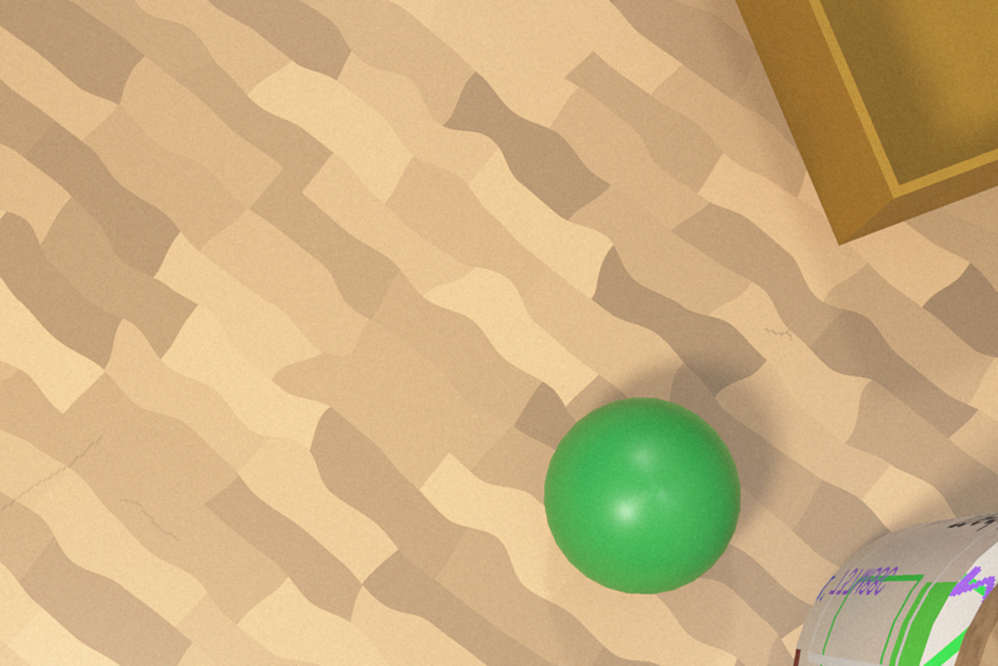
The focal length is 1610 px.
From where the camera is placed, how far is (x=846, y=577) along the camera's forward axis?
1.074 feet

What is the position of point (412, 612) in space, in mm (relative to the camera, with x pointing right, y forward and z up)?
(-18, 341, -59)

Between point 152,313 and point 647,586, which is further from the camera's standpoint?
point 152,313

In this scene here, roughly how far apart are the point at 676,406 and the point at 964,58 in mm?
110

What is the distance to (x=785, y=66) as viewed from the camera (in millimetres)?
348

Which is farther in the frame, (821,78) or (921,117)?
(921,117)

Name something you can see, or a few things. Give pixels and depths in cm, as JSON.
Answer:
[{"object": "ball", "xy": [642, 496], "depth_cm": 30.7}]

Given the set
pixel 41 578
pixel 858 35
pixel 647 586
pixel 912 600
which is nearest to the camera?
pixel 912 600

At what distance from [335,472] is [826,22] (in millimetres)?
138

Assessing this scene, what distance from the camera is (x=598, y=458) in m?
0.312

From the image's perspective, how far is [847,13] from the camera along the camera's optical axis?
1.190 feet

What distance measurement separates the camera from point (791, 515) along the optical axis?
13.69 inches

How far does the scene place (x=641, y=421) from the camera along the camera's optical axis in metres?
0.315

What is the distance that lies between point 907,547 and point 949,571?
0.043 metres

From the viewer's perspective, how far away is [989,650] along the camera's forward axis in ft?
0.765

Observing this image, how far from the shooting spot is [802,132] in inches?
13.90

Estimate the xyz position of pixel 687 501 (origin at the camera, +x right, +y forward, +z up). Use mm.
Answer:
(36, 308, -32)

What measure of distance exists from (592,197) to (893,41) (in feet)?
0.252
